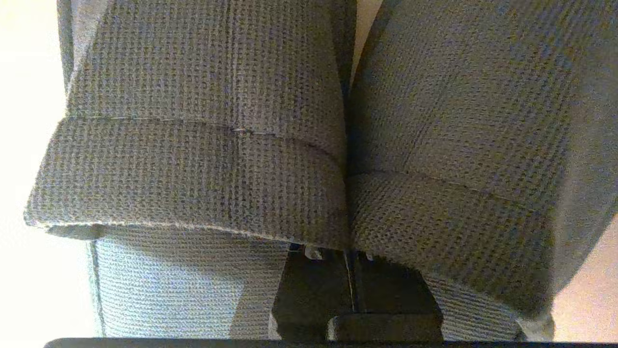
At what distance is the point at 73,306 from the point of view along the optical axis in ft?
0.712

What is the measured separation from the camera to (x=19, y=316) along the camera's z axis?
21.9 centimetres

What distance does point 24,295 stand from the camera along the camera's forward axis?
0.218m

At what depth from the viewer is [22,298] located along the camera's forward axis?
0.219 metres

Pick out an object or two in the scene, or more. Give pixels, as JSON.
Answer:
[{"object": "slippers", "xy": [202, 159]}]

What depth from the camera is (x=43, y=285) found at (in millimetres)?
217
